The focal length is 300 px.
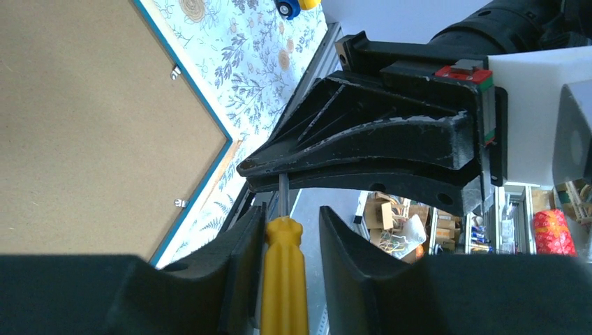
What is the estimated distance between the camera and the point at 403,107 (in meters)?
0.133

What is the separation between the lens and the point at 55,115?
0.237 metres

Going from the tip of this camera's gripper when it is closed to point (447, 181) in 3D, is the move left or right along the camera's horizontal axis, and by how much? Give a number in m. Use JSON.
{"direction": "right", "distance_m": 0.066}

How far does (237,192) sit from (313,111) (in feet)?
0.996

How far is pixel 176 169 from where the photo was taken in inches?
13.59

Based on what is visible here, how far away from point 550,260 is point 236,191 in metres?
0.443

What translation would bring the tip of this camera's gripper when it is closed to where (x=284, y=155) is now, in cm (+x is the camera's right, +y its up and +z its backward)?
(-0.5, 2.7, -2.0)

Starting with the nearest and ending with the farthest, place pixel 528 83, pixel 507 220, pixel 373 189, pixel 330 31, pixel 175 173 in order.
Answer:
pixel 528 83
pixel 373 189
pixel 175 173
pixel 330 31
pixel 507 220

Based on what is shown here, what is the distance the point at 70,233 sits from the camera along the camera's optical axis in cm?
25.2

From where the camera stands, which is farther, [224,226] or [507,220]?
[507,220]

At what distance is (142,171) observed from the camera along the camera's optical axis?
1.007 feet

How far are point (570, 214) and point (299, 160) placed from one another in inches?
4.41

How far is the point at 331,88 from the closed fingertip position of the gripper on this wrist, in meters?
0.076

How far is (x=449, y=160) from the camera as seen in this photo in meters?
0.117

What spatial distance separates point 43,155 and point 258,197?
1.013ft

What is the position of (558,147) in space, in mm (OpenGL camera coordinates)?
(98, 9, -112)

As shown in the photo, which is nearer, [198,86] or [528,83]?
[528,83]

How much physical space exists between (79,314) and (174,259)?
0.370 meters

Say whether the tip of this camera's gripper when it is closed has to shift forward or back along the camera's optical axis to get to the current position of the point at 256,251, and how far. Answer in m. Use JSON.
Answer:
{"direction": "back", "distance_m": 0.045}

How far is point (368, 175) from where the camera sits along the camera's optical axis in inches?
5.93

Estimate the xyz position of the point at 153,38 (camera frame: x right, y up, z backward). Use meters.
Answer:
(-0.149, 0.137, -0.309)

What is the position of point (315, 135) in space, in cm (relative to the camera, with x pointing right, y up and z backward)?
(1.0, 2.0, -17.0)

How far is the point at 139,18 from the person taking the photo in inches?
11.62

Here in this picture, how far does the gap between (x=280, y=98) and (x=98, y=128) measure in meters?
0.335

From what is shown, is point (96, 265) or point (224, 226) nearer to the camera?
point (96, 265)

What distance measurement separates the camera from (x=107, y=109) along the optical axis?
0.272 m

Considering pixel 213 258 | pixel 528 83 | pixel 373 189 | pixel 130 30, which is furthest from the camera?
pixel 130 30
